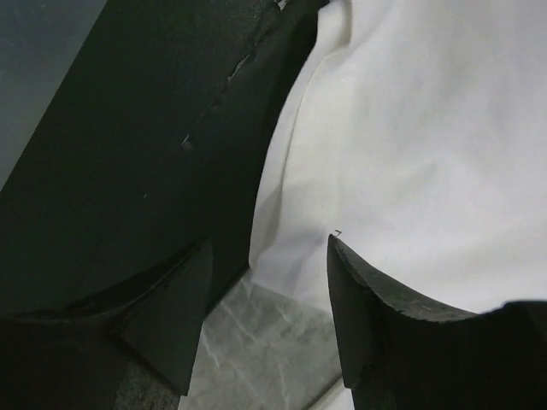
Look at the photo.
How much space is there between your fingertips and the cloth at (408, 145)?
8 centimetres

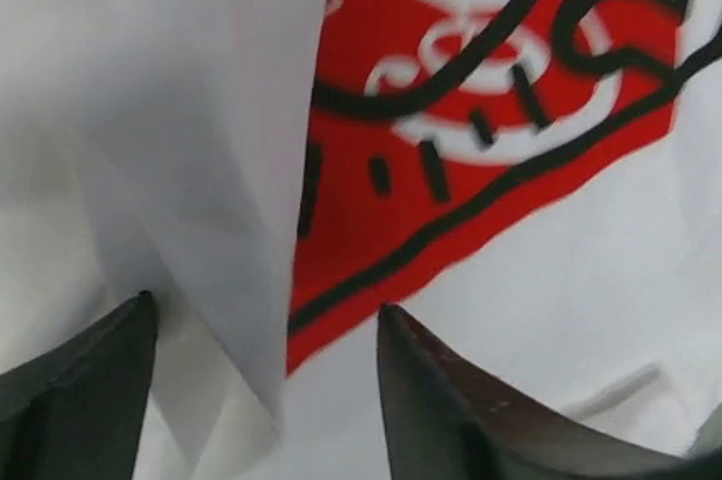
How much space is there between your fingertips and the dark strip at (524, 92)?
10 centimetres

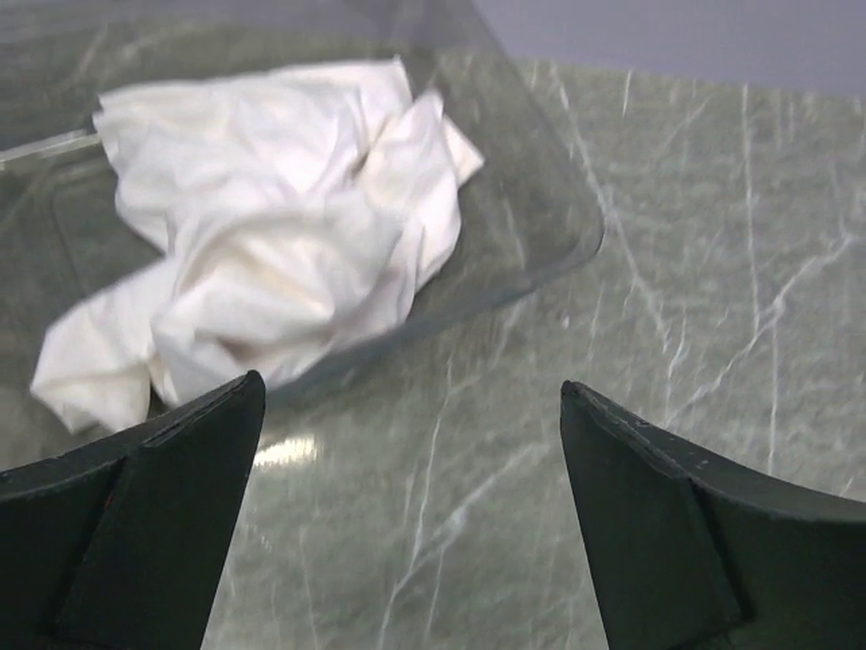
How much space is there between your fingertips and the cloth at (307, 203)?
16 centimetres

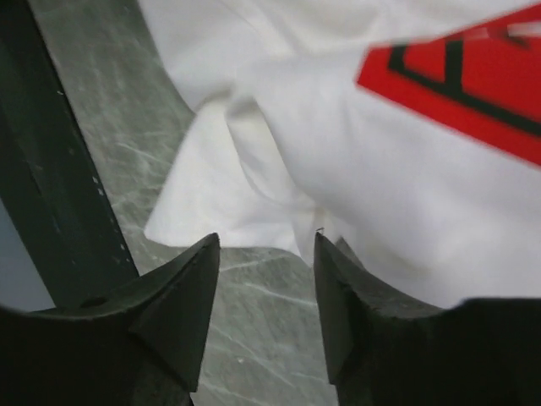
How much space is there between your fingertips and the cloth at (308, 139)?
5 centimetres

